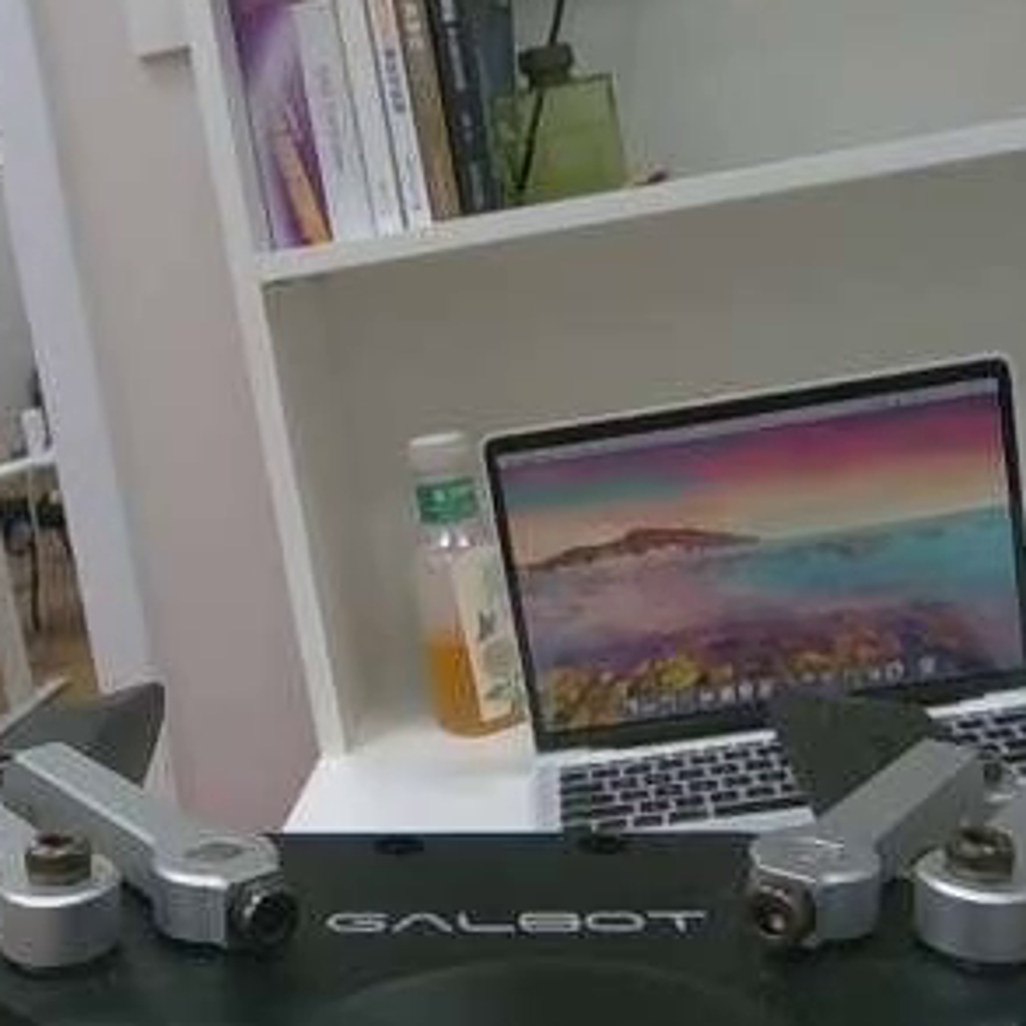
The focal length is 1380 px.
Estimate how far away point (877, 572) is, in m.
0.80
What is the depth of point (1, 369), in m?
7.29
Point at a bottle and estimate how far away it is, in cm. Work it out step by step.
Position in the image: (460, 590)
Edge pixels: (445, 437), (479, 733)
Apparent span = √((479 − 445)² + (733 − 437)²) = 298 px
True span ≈ 20.1 cm
Depth = focal length × true span ÷ apparent span = 1380 × 20.1 ÷ 298 = 93.1 cm
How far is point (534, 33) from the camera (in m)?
1.11
